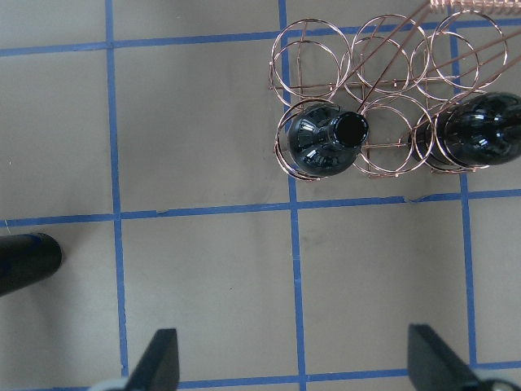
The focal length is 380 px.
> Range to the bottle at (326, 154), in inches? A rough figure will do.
Approximately 13 inches
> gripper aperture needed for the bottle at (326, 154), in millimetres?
Approximately 69 millimetres
